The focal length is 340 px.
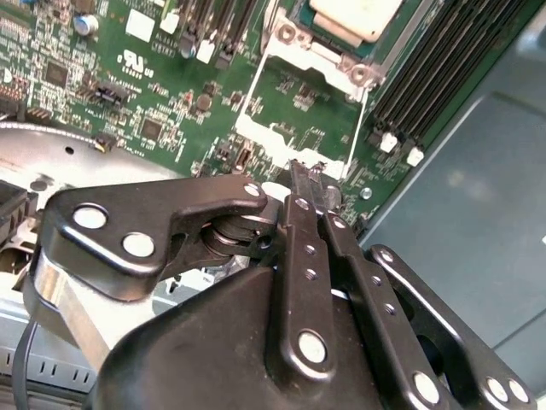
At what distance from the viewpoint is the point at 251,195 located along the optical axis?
110mm

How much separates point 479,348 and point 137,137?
203 millimetres

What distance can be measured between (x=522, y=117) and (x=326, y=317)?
6.28 inches

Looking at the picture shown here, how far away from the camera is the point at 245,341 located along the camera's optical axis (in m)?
0.063

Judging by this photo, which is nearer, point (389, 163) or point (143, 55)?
point (143, 55)

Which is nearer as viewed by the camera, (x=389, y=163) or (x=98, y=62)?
(x=98, y=62)

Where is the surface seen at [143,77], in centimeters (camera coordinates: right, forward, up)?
(-7.4, 19.3, 7.2)

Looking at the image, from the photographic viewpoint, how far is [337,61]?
18.4cm

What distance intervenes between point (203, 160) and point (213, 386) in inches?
7.16

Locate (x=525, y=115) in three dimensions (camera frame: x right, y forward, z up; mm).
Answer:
(124, 163, 43)

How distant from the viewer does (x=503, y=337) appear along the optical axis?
13.1 centimetres

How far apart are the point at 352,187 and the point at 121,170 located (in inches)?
6.45

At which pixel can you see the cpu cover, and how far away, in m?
[256, 90], 0.198 m

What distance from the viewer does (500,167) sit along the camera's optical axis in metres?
0.164

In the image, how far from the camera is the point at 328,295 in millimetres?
78

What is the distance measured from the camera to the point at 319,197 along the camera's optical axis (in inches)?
5.57

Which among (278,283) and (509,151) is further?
(509,151)

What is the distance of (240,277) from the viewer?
0.080 metres
